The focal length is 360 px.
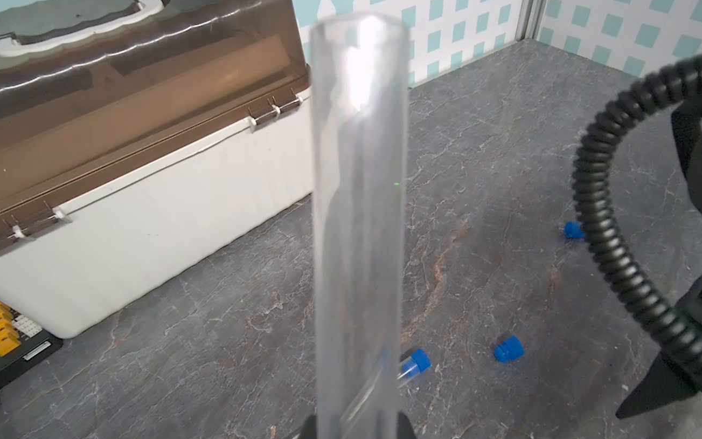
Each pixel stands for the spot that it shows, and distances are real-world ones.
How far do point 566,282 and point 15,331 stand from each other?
1.721 ft

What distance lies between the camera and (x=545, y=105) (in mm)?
565

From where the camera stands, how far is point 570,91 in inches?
23.05

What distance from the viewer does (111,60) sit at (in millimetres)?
264

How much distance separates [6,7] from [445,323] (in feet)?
1.63

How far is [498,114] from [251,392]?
1.619 ft

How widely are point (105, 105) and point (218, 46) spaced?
9.6 centimetres

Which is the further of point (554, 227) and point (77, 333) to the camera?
point (554, 227)

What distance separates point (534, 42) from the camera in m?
0.72

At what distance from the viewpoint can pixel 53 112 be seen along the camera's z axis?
0.26 meters

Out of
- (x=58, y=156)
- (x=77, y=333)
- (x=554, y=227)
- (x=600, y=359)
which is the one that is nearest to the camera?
(x=58, y=156)

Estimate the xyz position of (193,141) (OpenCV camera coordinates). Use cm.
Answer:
(-13.5, -6.2, 31.4)

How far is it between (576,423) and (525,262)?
0.14m

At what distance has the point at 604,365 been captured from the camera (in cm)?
29.0

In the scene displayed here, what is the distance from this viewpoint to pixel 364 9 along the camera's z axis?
22.04 inches

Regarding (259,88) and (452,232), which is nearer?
(259,88)

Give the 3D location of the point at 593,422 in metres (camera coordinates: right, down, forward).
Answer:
(0.181, 0.142, 0.262)

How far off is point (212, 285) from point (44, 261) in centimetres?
13.7

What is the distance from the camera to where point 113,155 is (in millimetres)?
293

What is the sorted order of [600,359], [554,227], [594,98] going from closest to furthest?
[600,359], [554,227], [594,98]

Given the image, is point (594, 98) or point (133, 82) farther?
point (594, 98)

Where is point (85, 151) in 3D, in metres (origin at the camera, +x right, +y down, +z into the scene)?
(-0.204, -0.048, 0.281)

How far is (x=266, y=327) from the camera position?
33.9cm
